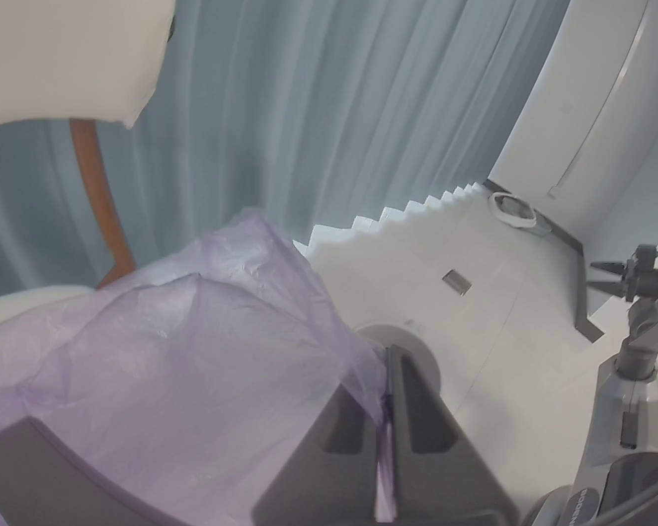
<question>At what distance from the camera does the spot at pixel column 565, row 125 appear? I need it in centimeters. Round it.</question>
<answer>Roughly 121 cm</answer>
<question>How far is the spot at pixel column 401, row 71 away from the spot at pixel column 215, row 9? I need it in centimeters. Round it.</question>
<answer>Roughly 55 cm</answer>
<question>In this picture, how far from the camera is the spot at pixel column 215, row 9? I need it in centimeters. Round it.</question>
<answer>Roughly 28 cm</answer>
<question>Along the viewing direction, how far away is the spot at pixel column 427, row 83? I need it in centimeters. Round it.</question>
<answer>Roughly 72 cm</answer>
